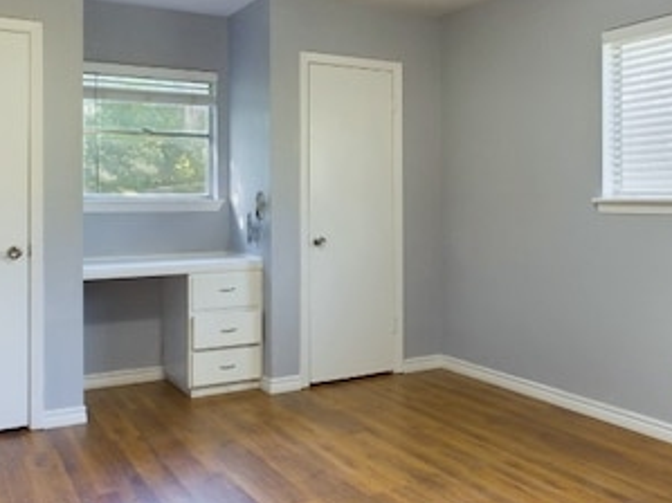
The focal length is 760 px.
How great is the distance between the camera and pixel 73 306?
4.15 meters

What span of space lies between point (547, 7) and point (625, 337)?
189 cm

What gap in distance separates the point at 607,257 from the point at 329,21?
88.9 inches

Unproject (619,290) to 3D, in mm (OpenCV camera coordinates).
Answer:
(1436, 199, 3685)

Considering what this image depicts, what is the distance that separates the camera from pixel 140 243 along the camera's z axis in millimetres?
5051

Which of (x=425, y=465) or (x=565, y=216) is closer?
(x=425, y=465)

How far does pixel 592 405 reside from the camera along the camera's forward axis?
388 centimetres

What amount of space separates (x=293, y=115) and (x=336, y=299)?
3.85 feet

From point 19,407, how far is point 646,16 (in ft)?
12.0

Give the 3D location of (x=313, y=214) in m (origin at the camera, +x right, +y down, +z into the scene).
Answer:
(-0.12, -0.24, 4.73)

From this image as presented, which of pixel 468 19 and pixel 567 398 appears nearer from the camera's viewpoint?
pixel 567 398

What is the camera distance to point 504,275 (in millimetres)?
4561

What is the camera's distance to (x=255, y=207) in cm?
487

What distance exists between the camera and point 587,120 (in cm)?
384

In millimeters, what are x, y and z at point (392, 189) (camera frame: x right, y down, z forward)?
(384, -413, 4973)

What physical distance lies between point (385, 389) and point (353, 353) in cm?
36

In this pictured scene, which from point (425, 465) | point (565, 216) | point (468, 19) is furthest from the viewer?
point (468, 19)

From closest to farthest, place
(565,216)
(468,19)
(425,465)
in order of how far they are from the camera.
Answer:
(425,465) → (565,216) → (468,19)

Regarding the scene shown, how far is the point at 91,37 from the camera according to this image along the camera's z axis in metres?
4.86

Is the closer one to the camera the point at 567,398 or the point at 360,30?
the point at 567,398

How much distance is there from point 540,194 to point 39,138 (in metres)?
2.66

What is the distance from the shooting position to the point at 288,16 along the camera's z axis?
4.57 meters

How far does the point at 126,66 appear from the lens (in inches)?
194
